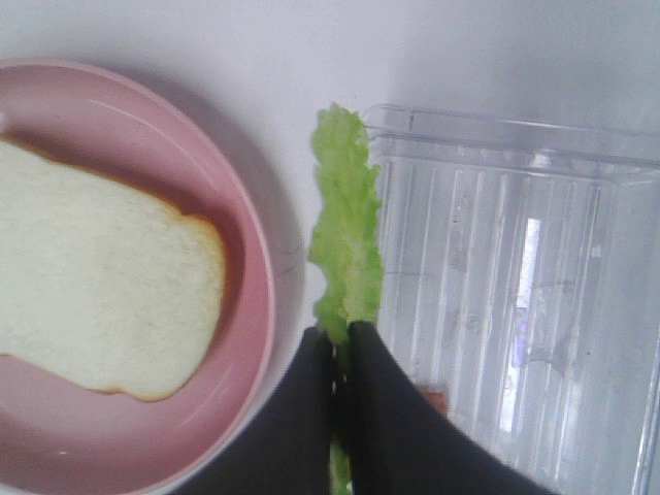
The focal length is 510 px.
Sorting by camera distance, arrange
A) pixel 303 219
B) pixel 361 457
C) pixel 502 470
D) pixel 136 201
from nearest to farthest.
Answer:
pixel 502 470 < pixel 361 457 < pixel 136 201 < pixel 303 219

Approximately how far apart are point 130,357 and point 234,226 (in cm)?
7.9

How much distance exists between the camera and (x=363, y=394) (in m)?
0.088

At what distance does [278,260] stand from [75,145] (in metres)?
0.115

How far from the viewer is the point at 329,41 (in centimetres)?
25.2

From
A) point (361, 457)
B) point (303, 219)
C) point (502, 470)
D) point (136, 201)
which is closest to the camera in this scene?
point (502, 470)

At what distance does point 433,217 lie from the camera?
0.259 metres

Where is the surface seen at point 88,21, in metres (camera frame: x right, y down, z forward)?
(-0.120, -0.103, 0.258)

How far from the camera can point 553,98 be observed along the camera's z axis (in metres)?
0.250

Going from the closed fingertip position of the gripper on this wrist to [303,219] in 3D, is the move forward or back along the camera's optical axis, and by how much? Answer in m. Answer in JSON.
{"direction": "forward", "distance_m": 0.141}

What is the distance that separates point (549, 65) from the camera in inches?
9.78

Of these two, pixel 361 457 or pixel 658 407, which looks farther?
pixel 658 407

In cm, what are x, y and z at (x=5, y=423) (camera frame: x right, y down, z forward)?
(-16.9, 10.1, 27.1)

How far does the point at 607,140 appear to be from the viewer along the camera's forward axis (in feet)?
0.820

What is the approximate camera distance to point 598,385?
0.261 meters

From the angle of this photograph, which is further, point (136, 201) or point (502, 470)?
point (136, 201)

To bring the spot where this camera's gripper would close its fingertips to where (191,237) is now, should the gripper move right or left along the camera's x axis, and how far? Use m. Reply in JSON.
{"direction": "left", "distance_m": 0.065}

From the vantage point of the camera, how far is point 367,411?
0.082 metres

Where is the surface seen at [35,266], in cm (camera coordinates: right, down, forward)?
(-13.6, 1.7, 24.0)

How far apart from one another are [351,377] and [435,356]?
177 mm

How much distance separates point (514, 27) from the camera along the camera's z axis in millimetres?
248

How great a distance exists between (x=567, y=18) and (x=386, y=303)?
0.532ft

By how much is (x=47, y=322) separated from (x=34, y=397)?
6.0cm

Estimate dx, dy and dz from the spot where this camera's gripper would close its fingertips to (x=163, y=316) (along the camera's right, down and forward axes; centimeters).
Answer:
(-7.9, 0.9, 12.3)

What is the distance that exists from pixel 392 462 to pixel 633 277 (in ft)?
0.768

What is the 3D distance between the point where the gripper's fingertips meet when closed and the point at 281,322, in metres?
0.152

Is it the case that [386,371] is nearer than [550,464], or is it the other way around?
[386,371]
